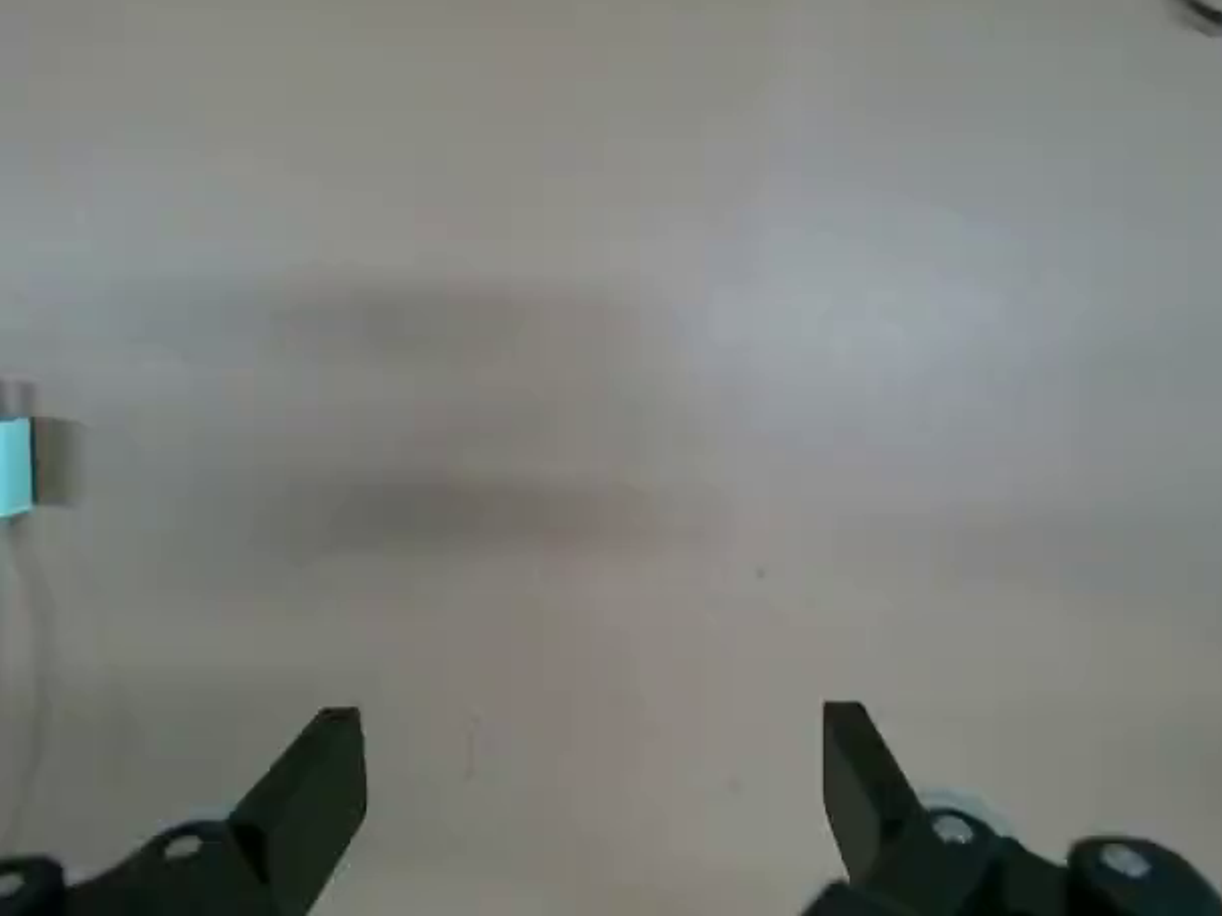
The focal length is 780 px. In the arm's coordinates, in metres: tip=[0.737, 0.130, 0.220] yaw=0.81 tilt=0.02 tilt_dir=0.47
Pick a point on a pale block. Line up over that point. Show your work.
Pale block: pixel (15, 466)
Spot straight below the gripper: (617, 498)
Error right in the picture ≈ -0.265 m
Error up in the picture ≈ 0.020 m
Picture right, in the arm's axes = (cos(yaw), sin(yaw)) = (cos(0.81), sin(0.81)) = (0.689, 0.724)
Picture up, in the arm's axes = (-sin(yaw), cos(yaw)) = (-0.724, 0.689)
Move = error right × picture right + error up × picture up = -0.265 × (0.689, 0.724) + 0.020 × (-0.724, 0.689) = (-0.197, -0.178) m
Goal = tip + move = (0.737, 0.130) + (-0.197, -0.178) = (0.540, -0.048) m
Length of the move = √((-0.197)² + (-0.178)²) = 0.266 m
Lined up to begin with (within 0.02 m)? 0.266 ≥ 0.02, so no
